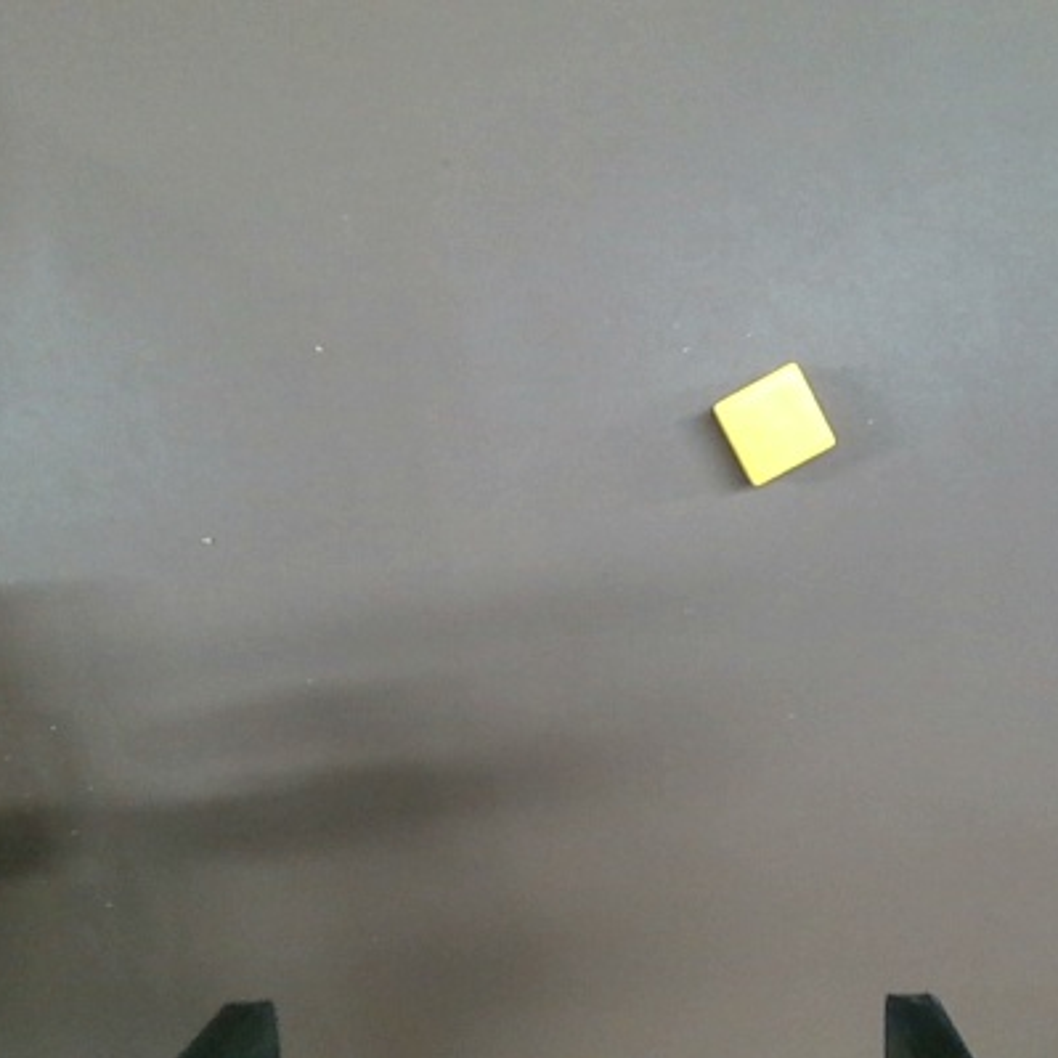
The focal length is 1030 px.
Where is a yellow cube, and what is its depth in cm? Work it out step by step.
Pixel: (778, 425)
Edges: (733, 446), (816, 403)
Apparent size = √((816 − 733)² + (446 − 403)²) = 93 px
Physical size ≈ 5.0 cm
Depth = focal length × physical size ÷ apparent size = 1030 × 5.0 ÷ 93 = 55.4 cm
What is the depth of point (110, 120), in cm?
58.0
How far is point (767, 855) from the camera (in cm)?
64.3
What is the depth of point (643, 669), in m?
0.625
